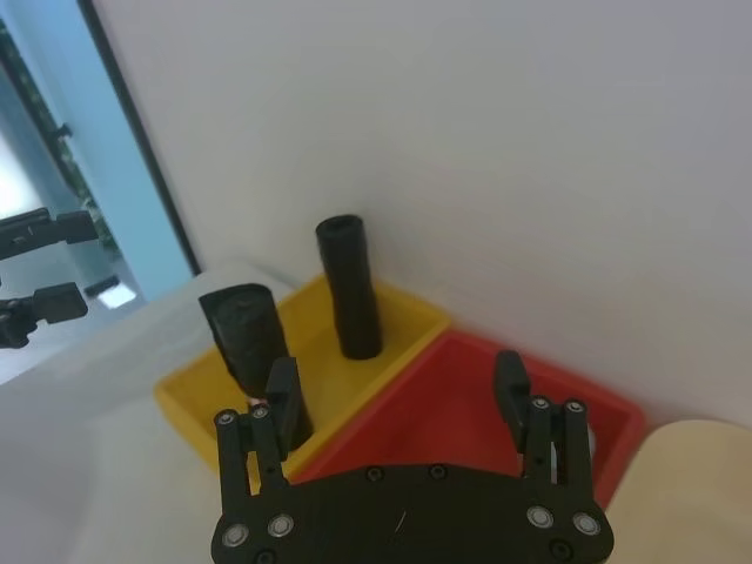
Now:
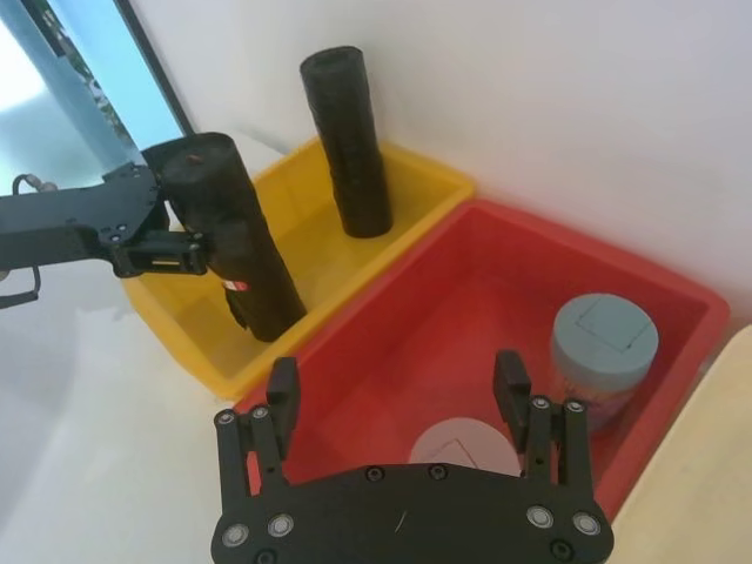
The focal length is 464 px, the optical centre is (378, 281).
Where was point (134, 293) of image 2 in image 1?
[172, 410]
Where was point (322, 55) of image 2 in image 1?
[331, 221]
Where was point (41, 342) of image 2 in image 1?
[64, 456]
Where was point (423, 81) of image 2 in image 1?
[409, 242]
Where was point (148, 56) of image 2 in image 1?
[164, 197]
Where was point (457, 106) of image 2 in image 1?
[435, 261]
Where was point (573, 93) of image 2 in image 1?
[520, 260]
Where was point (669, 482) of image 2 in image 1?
[618, 561]
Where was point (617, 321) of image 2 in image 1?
hidden
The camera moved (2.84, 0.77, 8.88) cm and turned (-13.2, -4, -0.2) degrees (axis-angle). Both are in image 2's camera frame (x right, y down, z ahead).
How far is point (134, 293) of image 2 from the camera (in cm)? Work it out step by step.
Match in image 1: (172, 410)
Lens distortion: small
Without the rotation = (172, 410) rotated by (13.2, 4, 0.2) degrees = (216, 297)
Disparity in x = 216 - 134 = 82 px
Pixels from centre = 216 - 378 = -162 px
Depth = (focal length * move right - pixels from centre * move ahead) / disparity = (464 * 2.84 - (-162) * 8.88) / 82 = (1317.76 - (-1438.56)) / 82 = 2756.32 / 82 = 33.6 cm
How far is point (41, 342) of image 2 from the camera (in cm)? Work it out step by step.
Match in image 1: (64, 456)
Lens distortion: small
Without the rotation = (64, 456) rotated by (13.2, 4, 0.2) degrees = (124, 336)
Disparity in x = 124 - 41 = 83 px
Pixels from centre = 124 - 378 = -254 px
Depth = (focal length * move right - pixels from centre * move ahead) / disparity = (464 * 2.84 - (-254) * 8.88) / 83 = (1317.76 - (-2255.52)) / 83 = 3573.28 / 83 = 43.1 cm
